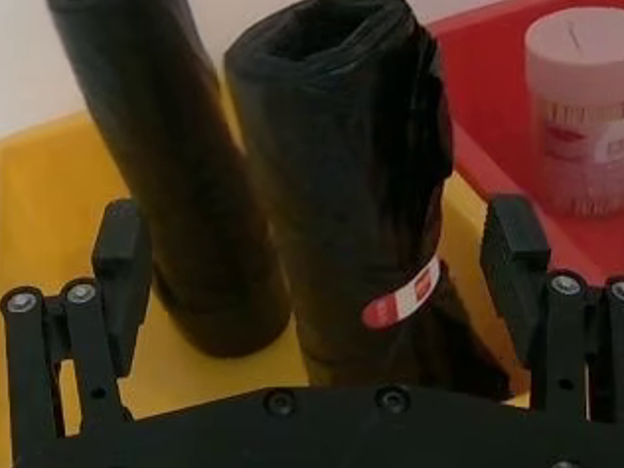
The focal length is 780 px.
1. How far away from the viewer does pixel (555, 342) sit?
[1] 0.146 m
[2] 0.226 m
[1] 0.146 m
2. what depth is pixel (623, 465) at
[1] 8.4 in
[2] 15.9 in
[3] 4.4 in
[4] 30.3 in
[3] 4.4 in
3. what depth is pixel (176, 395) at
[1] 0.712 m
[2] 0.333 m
[2] 0.333 m
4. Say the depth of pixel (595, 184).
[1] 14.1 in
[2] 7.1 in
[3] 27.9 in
[1] 14.1 in
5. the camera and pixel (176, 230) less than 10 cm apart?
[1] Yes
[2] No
[2] No
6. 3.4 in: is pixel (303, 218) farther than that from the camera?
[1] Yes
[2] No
[1] Yes
